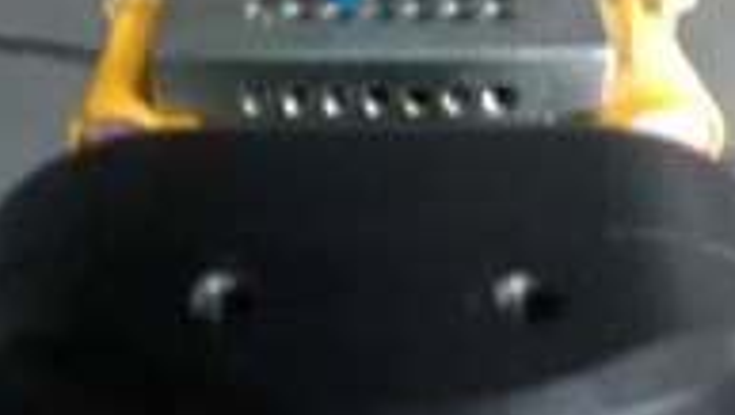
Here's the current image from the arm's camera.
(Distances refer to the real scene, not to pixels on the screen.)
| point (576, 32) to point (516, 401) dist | 5.8 cm |
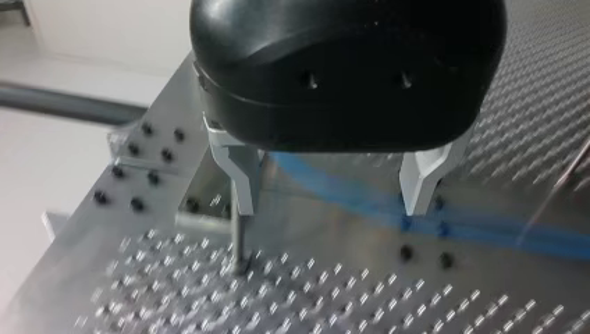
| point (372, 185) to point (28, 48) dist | 195.4 cm |
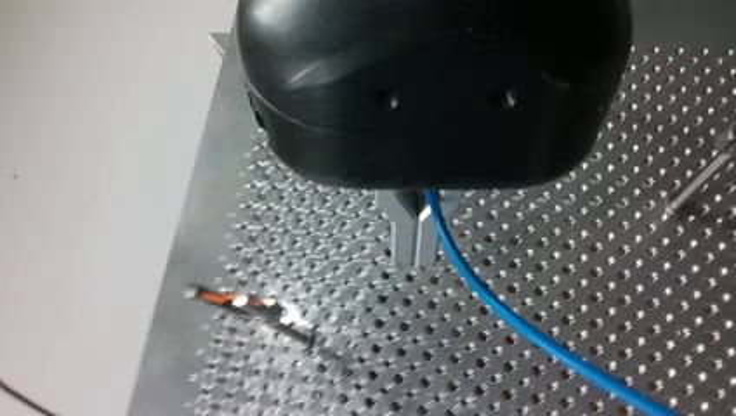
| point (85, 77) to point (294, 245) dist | 133.6 cm |
